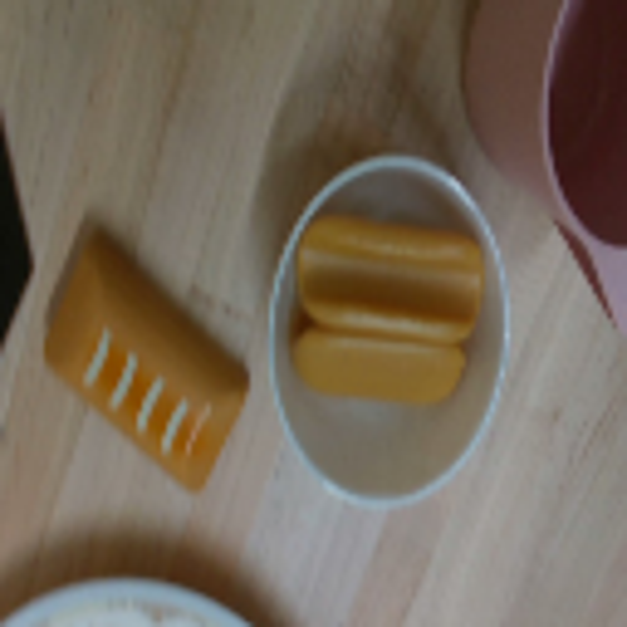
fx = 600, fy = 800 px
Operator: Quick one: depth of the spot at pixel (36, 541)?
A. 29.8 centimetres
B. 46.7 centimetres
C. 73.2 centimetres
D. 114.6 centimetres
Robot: A
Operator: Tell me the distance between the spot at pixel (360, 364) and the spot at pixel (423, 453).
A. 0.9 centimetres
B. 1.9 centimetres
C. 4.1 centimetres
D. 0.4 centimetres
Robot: C
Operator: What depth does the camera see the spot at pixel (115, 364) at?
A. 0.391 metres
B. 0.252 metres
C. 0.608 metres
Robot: B
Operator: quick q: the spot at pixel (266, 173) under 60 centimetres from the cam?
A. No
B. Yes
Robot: B
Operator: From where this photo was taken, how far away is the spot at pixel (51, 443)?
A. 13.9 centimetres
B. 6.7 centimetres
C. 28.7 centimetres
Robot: C
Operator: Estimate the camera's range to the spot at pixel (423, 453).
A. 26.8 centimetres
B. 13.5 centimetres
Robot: A
